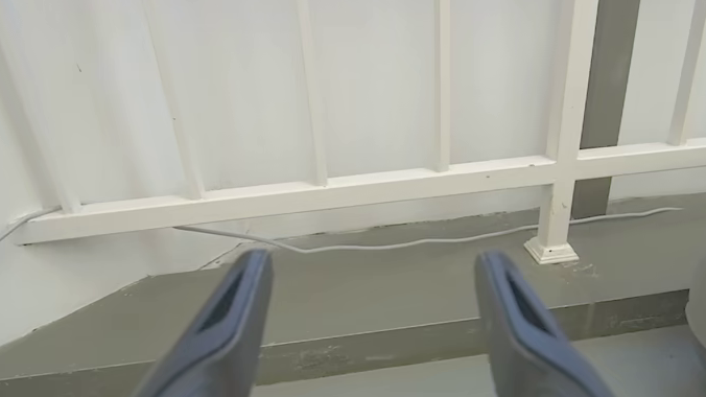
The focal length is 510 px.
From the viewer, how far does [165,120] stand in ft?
3.03

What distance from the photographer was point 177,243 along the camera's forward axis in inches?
37.50

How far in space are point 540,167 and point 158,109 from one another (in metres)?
0.66

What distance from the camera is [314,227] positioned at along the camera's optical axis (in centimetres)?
108.4

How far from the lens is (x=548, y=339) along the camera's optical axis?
78mm

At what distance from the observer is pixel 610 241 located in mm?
930

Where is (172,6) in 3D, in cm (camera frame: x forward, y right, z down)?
(87.3, -30.0, -32.0)

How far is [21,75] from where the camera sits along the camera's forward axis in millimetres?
689

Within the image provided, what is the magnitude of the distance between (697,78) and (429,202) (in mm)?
506

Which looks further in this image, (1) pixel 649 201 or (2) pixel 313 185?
(1) pixel 649 201

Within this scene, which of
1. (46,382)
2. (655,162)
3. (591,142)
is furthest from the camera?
(591,142)

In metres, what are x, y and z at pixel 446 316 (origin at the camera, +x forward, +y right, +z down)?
(0.773, 0.145, 0.182)

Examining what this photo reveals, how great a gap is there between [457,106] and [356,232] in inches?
12.84

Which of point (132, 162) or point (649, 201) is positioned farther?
point (649, 201)

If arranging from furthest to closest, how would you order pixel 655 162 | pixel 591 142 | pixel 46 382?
pixel 591 142 → pixel 655 162 → pixel 46 382

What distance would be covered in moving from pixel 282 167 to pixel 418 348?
0.47 m

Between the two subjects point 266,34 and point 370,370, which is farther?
point 266,34

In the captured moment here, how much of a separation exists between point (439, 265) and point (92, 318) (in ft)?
1.97

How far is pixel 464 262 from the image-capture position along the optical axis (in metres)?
0.91

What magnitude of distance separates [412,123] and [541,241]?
343 millimetres

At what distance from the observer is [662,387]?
2.293ft

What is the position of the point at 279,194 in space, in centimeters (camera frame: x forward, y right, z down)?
(78.6, -11.2, -0.5)

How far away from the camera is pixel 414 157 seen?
41.86 inches
